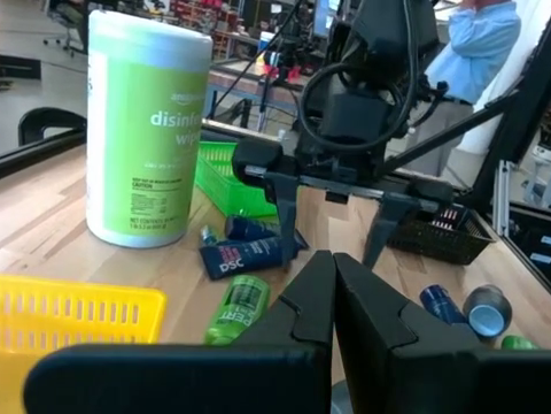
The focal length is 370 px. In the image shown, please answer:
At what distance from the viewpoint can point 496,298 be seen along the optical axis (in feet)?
1.218

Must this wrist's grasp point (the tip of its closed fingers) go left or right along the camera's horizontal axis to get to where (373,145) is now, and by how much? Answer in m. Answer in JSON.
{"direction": "right", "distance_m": 0.058}

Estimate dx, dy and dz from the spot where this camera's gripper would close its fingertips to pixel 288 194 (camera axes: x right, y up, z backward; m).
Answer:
(-0.005, 0.030, -0.205)

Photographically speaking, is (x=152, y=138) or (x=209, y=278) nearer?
(x=152, y=138)

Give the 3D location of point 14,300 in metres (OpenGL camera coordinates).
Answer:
(-0.170, -0.061, -0.250)

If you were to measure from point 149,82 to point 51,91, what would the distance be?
15.062ft

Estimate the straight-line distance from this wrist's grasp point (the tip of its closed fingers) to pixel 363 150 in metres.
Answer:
0.189

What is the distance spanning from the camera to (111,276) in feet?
1.165

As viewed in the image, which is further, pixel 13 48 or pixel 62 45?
pixel 62 45

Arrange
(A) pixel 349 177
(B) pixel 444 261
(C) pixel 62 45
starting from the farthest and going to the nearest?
(C) pixel 62 45 > (B) pixel 444 261 > (A) pixel 349 177

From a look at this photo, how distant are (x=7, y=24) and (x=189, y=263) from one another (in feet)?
19.710

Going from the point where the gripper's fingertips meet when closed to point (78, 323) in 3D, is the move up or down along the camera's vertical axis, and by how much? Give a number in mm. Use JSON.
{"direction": "down", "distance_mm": 59}

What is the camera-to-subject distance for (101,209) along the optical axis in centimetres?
38.6

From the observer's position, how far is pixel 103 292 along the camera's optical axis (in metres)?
0.256

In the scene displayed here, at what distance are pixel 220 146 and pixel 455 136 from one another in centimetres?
44.6

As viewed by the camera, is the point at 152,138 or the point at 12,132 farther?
the point at 12,132

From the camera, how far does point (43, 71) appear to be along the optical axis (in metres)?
4.694

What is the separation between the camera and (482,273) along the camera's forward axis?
0.513 meters

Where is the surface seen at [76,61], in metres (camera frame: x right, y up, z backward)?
(-2.809, 2.055, -5.414)

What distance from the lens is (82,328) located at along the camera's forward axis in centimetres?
26.1

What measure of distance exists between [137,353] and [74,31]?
22.213 feet

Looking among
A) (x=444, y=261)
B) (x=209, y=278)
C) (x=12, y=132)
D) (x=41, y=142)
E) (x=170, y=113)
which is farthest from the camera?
(x=12, y=132)

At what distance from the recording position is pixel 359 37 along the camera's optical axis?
0.271 meters

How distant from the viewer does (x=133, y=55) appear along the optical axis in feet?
1.031

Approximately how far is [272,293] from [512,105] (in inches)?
23.61

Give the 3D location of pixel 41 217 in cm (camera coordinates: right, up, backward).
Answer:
(-25.3, -1.2, -41.6)

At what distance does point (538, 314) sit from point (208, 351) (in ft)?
1.773
